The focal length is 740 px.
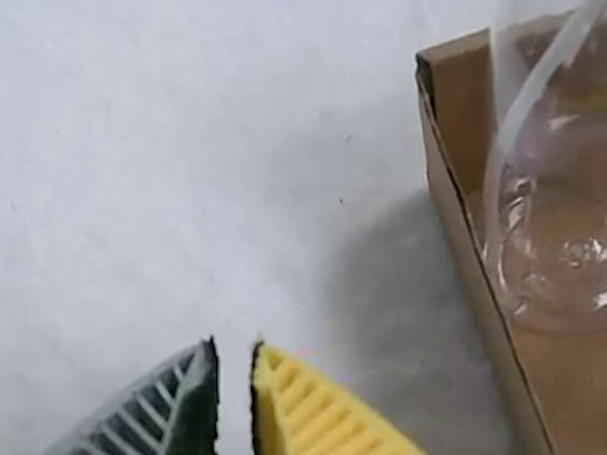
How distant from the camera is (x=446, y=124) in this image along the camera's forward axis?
0.571 ft

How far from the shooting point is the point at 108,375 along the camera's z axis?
196mm

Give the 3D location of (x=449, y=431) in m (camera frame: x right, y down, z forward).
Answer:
(0.034, 0.048, 0.174)

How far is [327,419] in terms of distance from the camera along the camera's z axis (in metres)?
0.11

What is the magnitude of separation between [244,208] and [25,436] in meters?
0.09

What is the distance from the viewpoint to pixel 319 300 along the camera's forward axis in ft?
0.64

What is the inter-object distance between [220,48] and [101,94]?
0.04 m

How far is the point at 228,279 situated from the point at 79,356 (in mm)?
46

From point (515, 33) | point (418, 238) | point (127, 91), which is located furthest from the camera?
point (127, 91)

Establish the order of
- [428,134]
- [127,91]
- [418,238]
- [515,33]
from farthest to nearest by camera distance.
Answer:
1. [127,91]
2. [418,238]
3. [428,134]
4. [515,33]

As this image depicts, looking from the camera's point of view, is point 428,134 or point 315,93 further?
point 315,93

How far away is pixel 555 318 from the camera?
7.05 inches

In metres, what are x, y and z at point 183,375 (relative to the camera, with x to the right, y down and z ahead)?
(-0.020, 0.024, 0.121)

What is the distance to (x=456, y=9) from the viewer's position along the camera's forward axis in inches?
9.36

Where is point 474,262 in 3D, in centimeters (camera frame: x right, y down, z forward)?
(3.4, 0.7, 15.1)

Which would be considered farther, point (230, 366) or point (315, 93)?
point (315, 93)

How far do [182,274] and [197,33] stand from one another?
91mm

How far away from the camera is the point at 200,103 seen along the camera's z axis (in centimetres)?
23.8

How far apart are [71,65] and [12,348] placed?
0.10m

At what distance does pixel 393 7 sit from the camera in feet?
0.80

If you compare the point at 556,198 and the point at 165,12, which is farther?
the point at 165,12

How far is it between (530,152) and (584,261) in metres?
0.06

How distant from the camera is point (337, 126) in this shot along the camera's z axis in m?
0.22
